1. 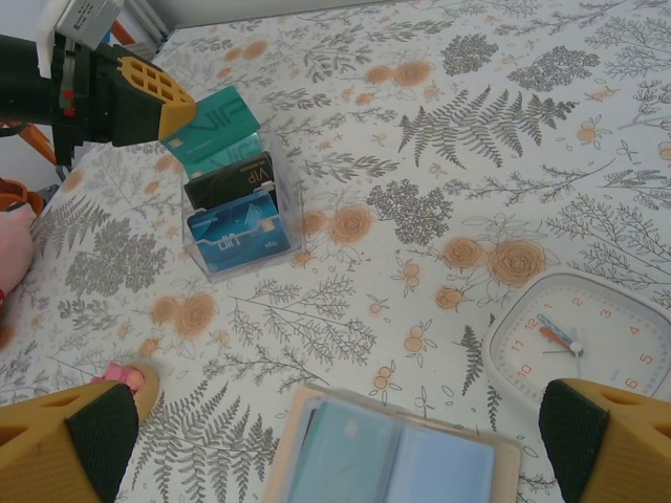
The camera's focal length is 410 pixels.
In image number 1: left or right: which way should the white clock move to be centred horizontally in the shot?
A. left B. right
A
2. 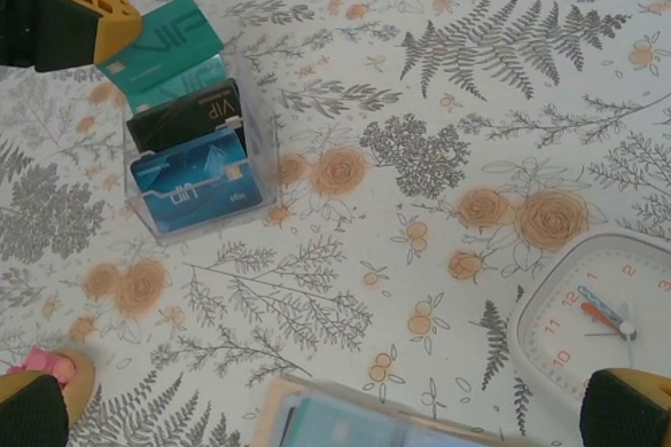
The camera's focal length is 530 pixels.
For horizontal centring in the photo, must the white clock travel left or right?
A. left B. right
A
